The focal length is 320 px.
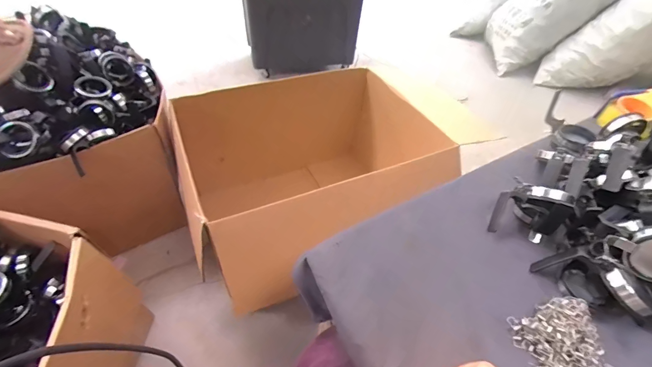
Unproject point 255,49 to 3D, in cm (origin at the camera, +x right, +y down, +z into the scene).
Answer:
(-33.8, -64.4, 159.7)

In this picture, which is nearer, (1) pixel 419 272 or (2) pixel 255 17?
(1) pixel 419 272

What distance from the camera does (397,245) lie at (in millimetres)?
468

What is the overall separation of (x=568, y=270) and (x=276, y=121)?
0.869 metres

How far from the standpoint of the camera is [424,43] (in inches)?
85.03

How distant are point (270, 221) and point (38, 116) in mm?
509

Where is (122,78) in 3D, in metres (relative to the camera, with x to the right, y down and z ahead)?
(-0.534, -0.276, 0.875)

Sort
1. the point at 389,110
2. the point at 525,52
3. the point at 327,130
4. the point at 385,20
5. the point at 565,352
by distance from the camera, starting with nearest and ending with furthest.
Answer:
the point at 565,352
the point at 389,110
the point at 327,130
the point at 525,52
the point at 385,20

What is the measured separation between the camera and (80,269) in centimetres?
52.2

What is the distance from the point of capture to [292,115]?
43.39 inches

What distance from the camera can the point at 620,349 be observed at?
15.23 inches

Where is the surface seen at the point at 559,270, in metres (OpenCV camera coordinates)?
(0.317, 0.117, 0.430)

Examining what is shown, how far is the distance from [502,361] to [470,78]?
1939mm

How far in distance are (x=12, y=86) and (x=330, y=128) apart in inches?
33.38

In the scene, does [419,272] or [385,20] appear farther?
[385,20]

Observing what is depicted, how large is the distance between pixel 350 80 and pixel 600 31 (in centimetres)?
146.3

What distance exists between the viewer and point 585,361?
356 mm

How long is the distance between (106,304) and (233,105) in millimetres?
576

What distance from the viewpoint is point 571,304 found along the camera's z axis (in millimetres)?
389

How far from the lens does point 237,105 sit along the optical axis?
934mm

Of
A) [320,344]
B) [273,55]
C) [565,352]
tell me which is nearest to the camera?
[565,352]

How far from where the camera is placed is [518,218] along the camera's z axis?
1.667 ft

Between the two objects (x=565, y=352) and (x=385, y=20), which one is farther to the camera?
(x=385, y=20)
